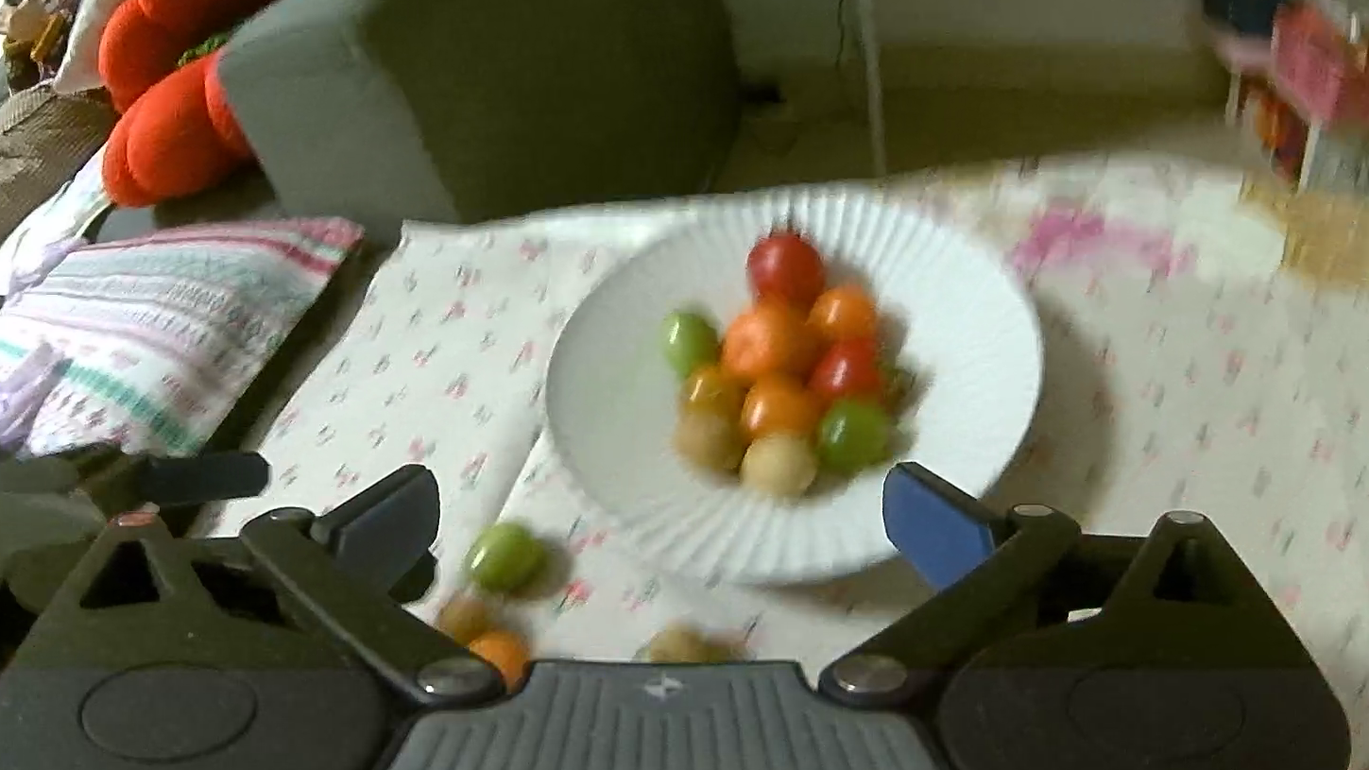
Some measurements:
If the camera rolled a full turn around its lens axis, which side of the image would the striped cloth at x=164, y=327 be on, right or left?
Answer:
Left
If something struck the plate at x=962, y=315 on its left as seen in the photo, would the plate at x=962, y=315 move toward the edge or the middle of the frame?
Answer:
The edge
